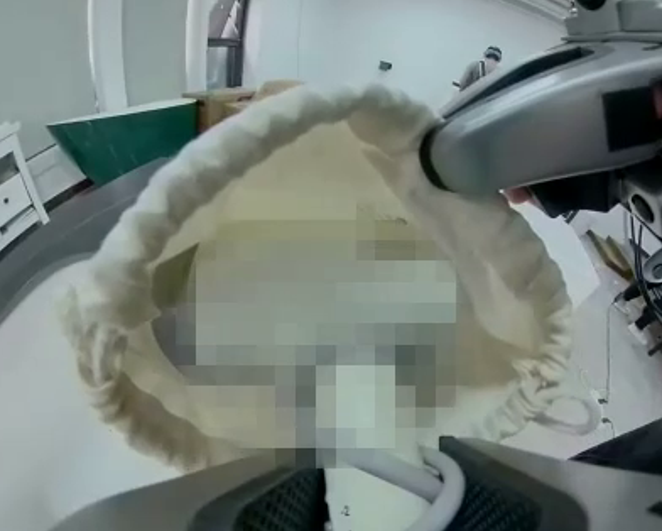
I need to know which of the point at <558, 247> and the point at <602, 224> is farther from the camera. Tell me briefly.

I'd go with the point at <602, 224>.

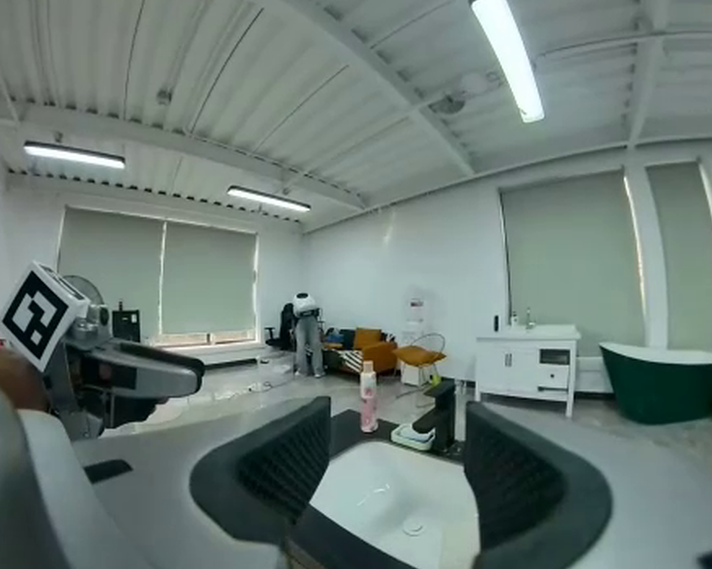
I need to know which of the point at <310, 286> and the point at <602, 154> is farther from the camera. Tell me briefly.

I'd go with the point at <310, 286>.

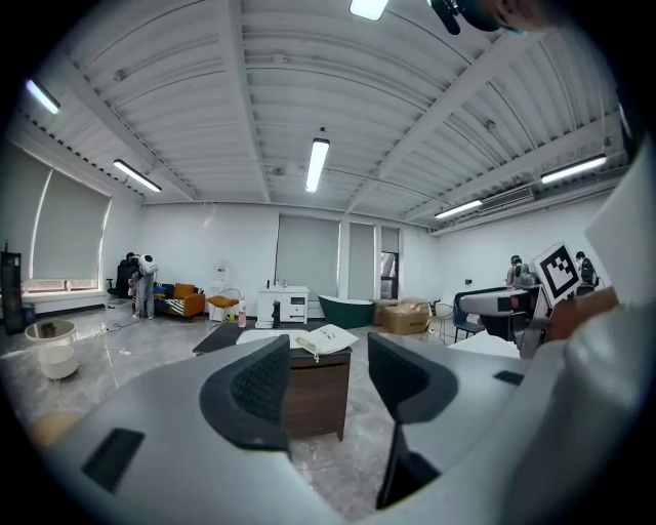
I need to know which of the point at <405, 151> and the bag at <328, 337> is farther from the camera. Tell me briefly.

I'd go with the point at <405, 151>.

